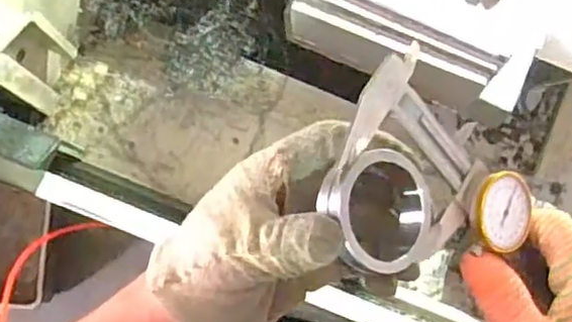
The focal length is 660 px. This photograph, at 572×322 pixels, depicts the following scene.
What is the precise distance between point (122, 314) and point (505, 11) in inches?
16.99

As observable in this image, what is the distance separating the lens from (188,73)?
806 mm

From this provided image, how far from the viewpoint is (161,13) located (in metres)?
0.797

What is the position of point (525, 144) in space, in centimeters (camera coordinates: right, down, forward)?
(31.9, -2.2, 84.5)

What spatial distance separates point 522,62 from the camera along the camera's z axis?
0.610 meters

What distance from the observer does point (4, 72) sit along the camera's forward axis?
0.703m

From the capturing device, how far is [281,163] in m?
0.302

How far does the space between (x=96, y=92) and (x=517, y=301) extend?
25.78 inches

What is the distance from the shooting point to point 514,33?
594 mm

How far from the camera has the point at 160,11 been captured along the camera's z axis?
79.7 cm

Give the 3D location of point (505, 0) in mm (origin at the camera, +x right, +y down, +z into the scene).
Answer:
(196, -142, 573)

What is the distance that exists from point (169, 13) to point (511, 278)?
59.6 centimetres

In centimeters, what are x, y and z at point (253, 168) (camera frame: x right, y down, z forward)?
(-1.4, 0.4, 30.5)

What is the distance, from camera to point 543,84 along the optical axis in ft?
2.779

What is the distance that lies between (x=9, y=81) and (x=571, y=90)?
0.662 m

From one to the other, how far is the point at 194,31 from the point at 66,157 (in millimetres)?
200

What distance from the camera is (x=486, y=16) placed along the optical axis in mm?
576
